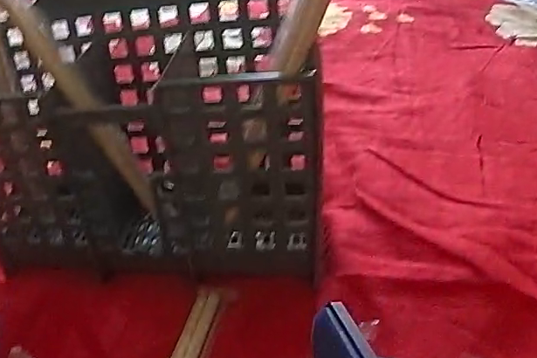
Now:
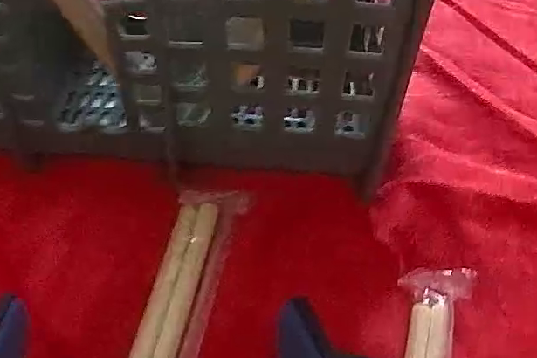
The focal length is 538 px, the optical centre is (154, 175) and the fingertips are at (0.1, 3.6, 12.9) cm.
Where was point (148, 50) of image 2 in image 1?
[175, 203]
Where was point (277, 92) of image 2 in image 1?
[249, 224]
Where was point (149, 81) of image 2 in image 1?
[177, 222]
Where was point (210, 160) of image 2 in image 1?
[216, 269]
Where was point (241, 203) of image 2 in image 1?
[234, 293]
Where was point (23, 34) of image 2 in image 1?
[102, 192]
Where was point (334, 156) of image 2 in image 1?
[290, 262]
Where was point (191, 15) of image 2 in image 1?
[198, 182]
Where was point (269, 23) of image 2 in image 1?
[240, 184]
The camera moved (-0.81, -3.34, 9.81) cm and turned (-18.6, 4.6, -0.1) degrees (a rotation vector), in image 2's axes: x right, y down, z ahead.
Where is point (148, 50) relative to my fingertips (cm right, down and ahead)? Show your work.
Same point in image 1: (175, 203)
Lens distortion: too large to triangulate
Estimated depth ≈ 12.9 cm
Right of the camera = (x − centre x) × depth / focal length = (148 − 154) × 12.9 / 538 = -0.1 cm
Down from the camera = (y − centre y) × depth / focal length = (50 − 175) × 12.9 / 538 = -3.0 cm
From the fingertips = (right, down, depth) − fingertips = (-0.1, -3.0, 12.9) − (0.1, 3.6, 12.9) = (-0.2, -6.6, 0.0) cm
Is that point where the fingertips would close? no
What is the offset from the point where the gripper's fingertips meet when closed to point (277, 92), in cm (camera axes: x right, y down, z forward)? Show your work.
Same point in image 1: (249, 224)
Lens distortion: small
Without the rotation = (249, 224) rotated by (18.6, -4.6, 0.1) degrees = (206, 47)
Shift in x = 206 − 277 = -71 px
Pixels from centre = 206 − 154 = 52 px
Depth = (focal length × move right − pixels from centre × move ahead) / shift = (538 × (-0.81) − 52 × 9.81) / (-71) = (-435.78 − 510.12) / (-71) = -945.9 / (-71) = 13.3 cm
Right of the camera = (x − centre x) × depth / focal length = (277 − 154) × 13.3 / 538 = 3.0 cm
Down from the camera = (y − centre y) × depth / focal length = (92 − 175) × 13.3 / 538 = -2.1 cm
From the fingertips = (right, down, depth) − fingertips = (3.0, -2.1, 13.3) − (0.1, 3.6, 12.9) = (2.9, -5.7, 0.4) cm
Is that point where the fingertips would close? no
